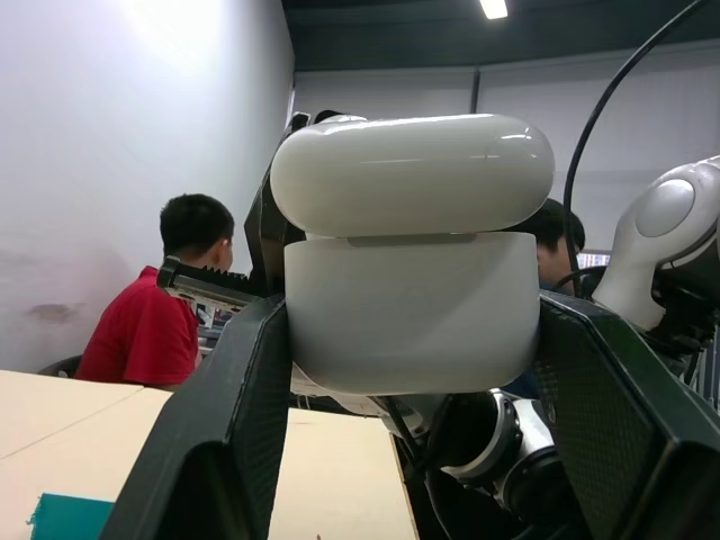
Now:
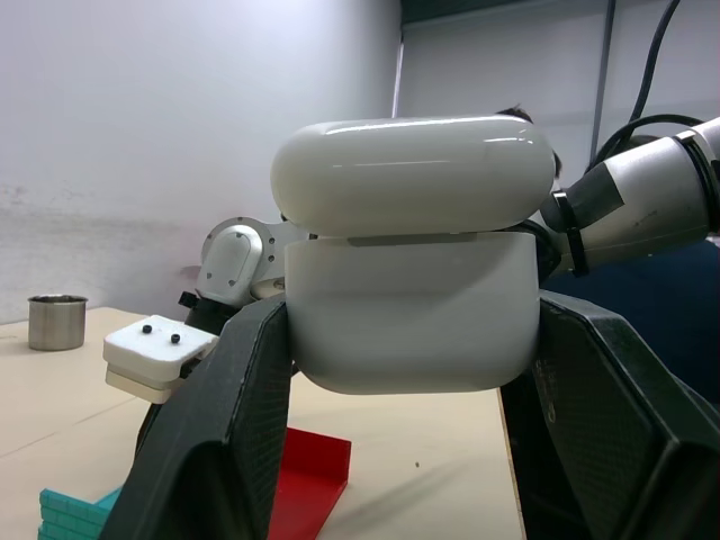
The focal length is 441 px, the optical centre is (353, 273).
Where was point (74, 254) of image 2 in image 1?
out of view
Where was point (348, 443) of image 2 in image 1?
hidden
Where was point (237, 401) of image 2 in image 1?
on the gripper
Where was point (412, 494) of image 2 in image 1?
out of view
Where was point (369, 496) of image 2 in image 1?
out of view
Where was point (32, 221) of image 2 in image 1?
out of view
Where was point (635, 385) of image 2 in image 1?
on the gripper
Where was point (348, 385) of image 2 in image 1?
on the gripper
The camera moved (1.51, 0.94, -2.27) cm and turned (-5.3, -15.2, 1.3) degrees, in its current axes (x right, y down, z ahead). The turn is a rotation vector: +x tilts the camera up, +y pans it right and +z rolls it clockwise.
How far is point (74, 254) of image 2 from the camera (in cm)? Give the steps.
Same point in image 1: out of view, so can't triangulate
Estimated depth: about 91.5 cm
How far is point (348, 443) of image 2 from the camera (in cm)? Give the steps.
Same point in image 1: hidden, so can't triangulate
Estimated depth: about 35.2 cm
